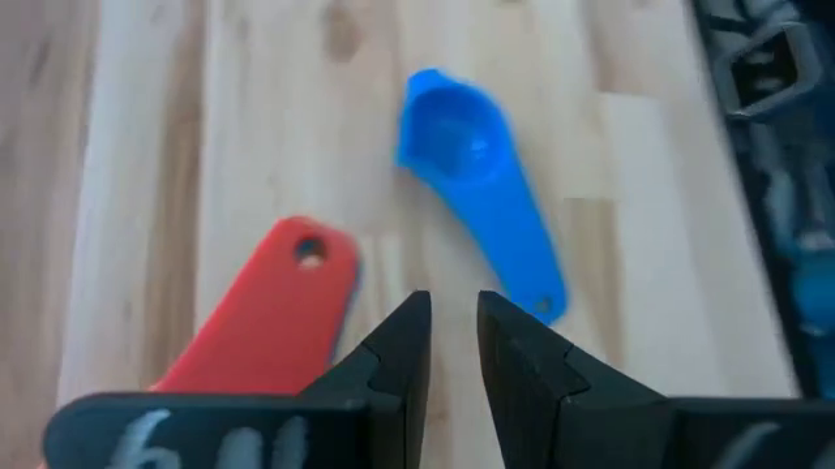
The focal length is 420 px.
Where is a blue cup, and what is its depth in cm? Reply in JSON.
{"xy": [472, 176], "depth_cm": 20.0}
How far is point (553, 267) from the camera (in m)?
0.206
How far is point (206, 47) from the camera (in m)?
0.199
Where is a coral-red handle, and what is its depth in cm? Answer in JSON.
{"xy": [268, 317], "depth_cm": 11.7}
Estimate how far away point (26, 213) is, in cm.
16.2
